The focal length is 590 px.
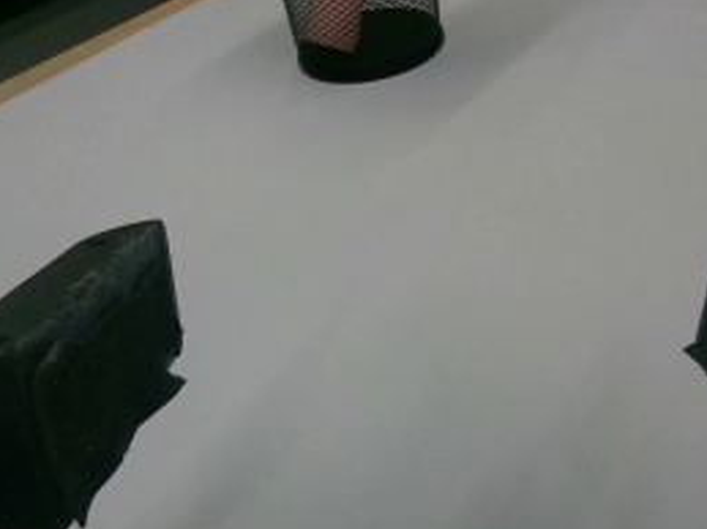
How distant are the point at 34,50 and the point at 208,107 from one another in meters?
1.518

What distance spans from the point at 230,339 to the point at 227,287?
0.085ft

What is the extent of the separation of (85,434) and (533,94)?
9.98 inches

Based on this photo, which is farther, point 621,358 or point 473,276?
point 473,276

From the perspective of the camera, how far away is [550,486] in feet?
0.456

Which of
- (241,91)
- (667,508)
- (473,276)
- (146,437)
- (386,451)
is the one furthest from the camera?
(241,91)

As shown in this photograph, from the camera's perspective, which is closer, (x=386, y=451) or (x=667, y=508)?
(x=667, y=508)

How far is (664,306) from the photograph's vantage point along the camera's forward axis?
17.1 cm

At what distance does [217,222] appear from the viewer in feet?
0.816

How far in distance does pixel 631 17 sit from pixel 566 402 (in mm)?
254

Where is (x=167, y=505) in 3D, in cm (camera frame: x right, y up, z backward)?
(-4.9, -6.4, -15.8)

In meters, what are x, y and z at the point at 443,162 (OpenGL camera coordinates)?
(0.038, 0.043, -0.248)

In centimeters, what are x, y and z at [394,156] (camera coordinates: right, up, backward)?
(1.8, 4.7, -25.9)

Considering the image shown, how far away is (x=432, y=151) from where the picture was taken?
0.255 m

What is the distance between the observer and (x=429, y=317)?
187mm

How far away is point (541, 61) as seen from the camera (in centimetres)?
29.6

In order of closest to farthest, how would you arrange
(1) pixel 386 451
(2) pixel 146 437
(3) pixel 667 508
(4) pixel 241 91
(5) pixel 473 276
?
(3) pixel 667 508 < (1) pixel 386 451 < (2) pixel 146 437 < (5) pixel 473 276 < (4) pixel 241 91

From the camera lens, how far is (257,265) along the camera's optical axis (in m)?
0.223

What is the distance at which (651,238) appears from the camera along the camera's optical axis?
0.193 m

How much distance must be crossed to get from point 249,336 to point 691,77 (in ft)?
0.744

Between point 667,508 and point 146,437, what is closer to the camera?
point 667,508

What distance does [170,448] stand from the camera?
6.75 inches

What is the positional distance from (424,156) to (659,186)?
0.094 m
